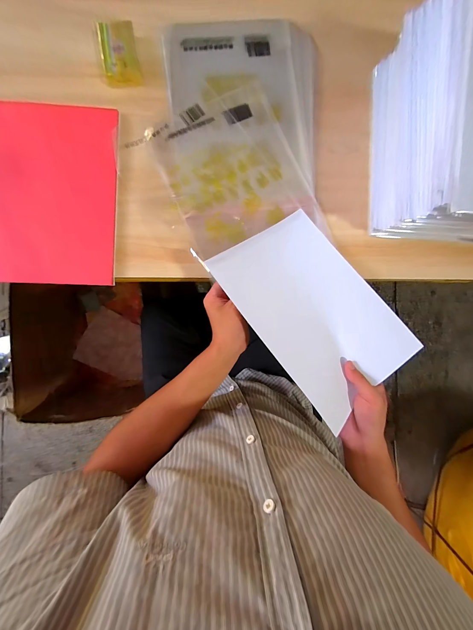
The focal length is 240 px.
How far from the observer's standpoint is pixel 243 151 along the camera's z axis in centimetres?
41.6

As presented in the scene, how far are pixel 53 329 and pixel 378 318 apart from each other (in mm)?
971

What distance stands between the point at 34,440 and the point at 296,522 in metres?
1.40

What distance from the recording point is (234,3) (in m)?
0.59

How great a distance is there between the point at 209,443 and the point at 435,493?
1.45 metres

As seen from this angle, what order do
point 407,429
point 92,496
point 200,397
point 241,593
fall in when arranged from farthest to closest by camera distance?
point 407,429 > point 200,397 > point 92,496 > point 241,593

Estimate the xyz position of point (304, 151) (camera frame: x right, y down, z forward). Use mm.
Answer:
(120, -289, 425)

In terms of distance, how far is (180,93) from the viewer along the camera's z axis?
1.357ft

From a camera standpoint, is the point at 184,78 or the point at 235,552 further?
the point at 184,78

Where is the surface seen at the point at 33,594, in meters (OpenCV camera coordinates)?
(-0.150, 0.207, 0.178)

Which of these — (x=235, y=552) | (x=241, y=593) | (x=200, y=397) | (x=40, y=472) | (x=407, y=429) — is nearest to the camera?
(x=241, y=593)

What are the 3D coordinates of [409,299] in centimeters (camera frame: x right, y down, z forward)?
(91.6, -8.5, 127.3)

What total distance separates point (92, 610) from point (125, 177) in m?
0.50

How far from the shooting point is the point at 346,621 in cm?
15.4

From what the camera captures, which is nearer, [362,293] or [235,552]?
[235,552]

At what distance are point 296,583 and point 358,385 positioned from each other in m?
0.24

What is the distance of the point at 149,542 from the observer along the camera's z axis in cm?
18.6

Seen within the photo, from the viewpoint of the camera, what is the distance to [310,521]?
0.21 metres

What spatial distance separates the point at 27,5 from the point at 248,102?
0.40m

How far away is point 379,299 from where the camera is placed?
379mm

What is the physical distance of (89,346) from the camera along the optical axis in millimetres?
1012

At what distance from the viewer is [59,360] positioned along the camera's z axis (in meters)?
0.88

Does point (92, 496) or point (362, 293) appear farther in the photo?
point (362, 293)
